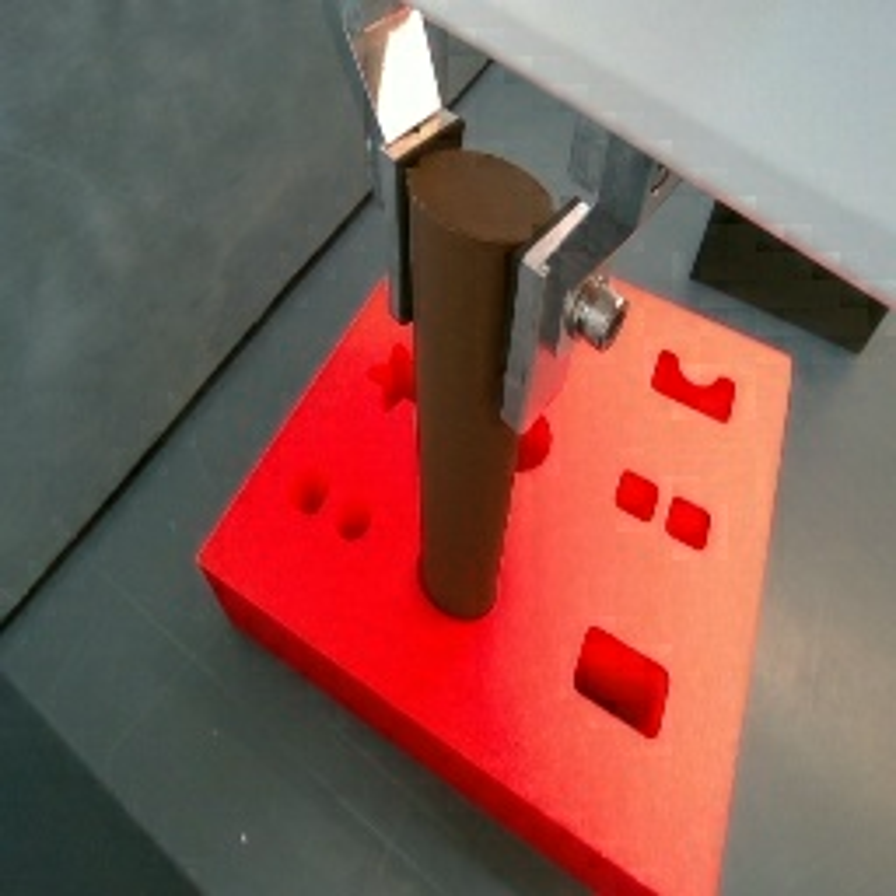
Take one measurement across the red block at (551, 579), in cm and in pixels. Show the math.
Real size: about 24.1 cm
Edge pixels: (215, 532), (755, 609)
Size in the image = sqrt((755 - 215)^2 + (609 - 532)^2) = 545 px
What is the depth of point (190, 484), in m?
0.323
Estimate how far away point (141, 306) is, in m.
0.329
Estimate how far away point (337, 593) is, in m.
0.238
